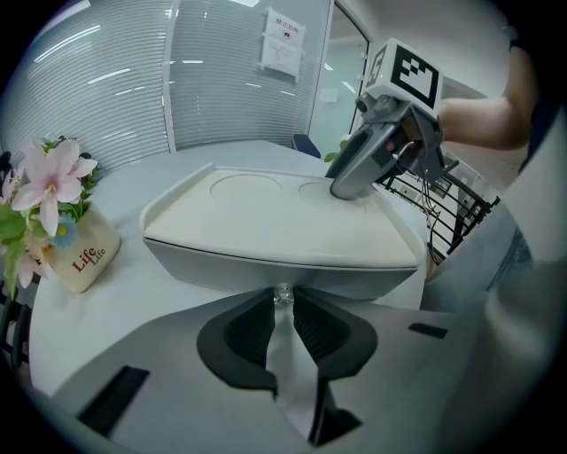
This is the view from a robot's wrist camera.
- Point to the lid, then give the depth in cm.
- x=275, y=223, 12 centimeters
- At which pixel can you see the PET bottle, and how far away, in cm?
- I don't see any PET bottle in this image.
